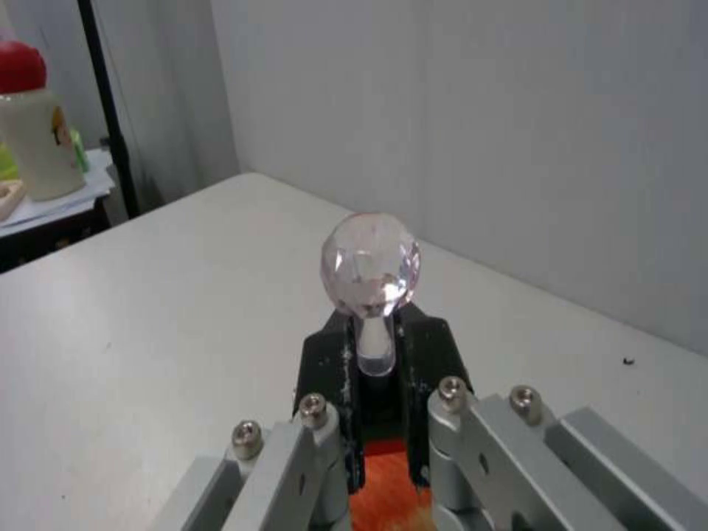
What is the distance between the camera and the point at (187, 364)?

Maybe 10.2 inches.

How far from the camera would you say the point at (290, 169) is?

I'd say 19.0 inches.

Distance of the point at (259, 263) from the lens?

Roughly 13.8 inches from the viewpoint.

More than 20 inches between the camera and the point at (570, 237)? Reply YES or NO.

NO

